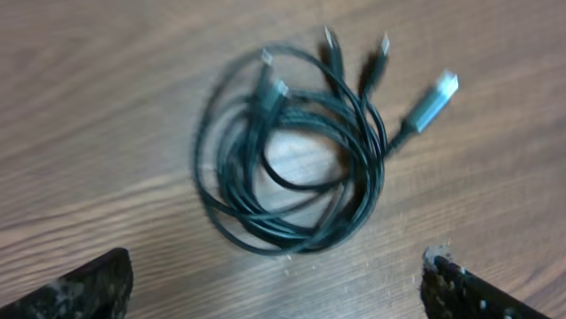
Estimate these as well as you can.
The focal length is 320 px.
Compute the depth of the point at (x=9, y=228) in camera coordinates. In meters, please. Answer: 0.214 meters.
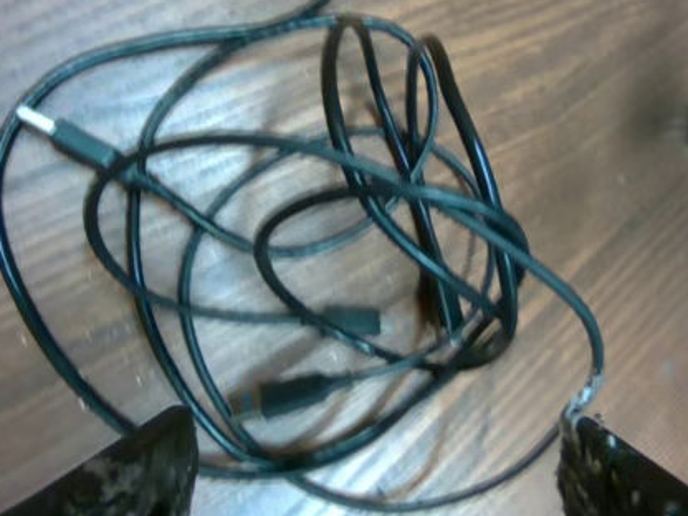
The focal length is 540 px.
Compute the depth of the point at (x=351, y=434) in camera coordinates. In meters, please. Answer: 0.243 meters.
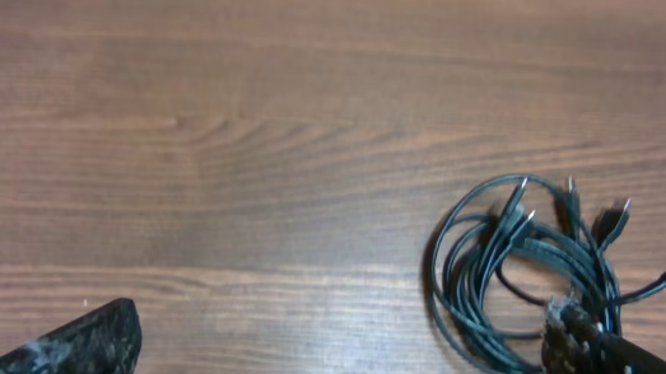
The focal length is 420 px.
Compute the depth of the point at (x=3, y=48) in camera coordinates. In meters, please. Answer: 0.348 meters.
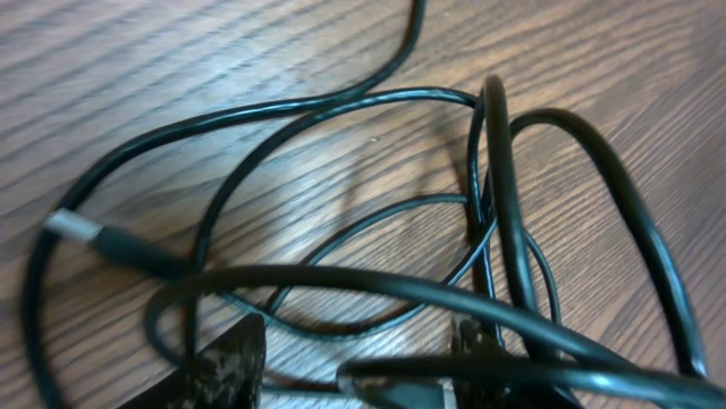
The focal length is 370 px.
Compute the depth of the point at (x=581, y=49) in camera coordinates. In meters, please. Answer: 0.195 meters.
